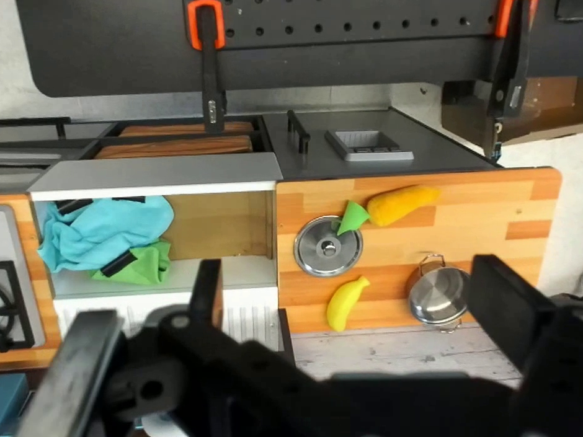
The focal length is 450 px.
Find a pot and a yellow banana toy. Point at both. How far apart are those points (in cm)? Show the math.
Pot: pixel (437, 295), depth ≈ 69.7 cm
Yellow banana toy: pixel (346, 302), depth ≈ 69.0 cm
Gap in the image plane ≈ 14.1 cm
Depth gap = 69.7 - 69.0 = 0.7 cm
Total distance = sqrt(gap in the image plane^2 + depth gap^2) = sqrt(14.1^2 + 0.7^2) = 14.1 cm
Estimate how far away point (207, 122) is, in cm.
39.8
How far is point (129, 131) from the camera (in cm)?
109.7
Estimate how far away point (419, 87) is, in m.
1.17
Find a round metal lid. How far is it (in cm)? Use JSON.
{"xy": [327, 246], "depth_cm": 66.3}
